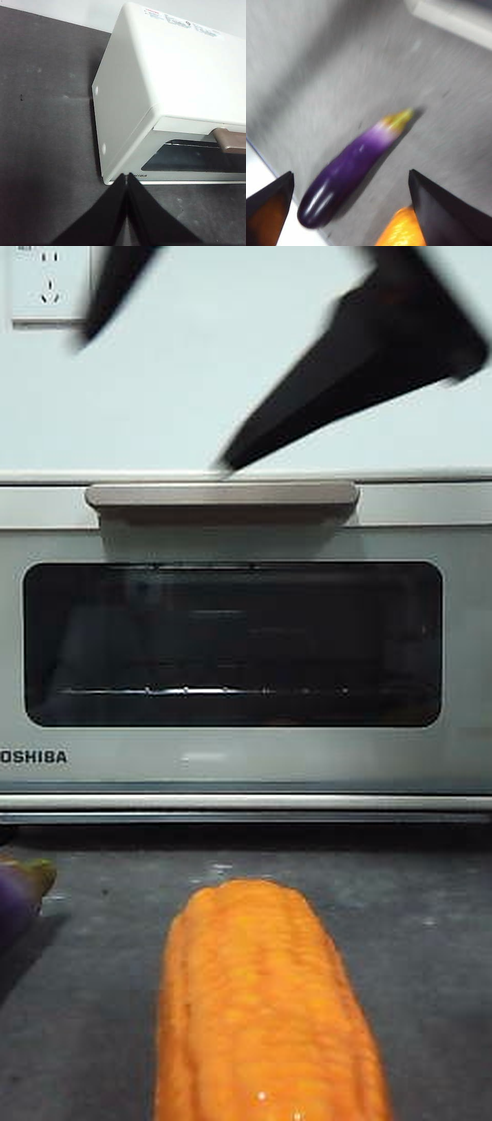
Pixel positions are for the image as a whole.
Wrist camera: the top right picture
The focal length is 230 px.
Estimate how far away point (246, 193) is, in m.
0.40
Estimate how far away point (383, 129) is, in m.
0.29
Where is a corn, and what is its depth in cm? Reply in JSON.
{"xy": [401, 231], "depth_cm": 23.4}
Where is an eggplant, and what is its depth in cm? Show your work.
Position in the image: (347, 166)
Opposite edges: (300, 224), (399, 112)
Size in pixels = sqrt((399 - 300)**2 + (224 - 112)**2) = 149 px
Real size ~ 18.6 cm
Depth = focal length * real size / size in pixels = 230 * 18.6 / 149 = 28.7 cm
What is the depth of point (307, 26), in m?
0.41
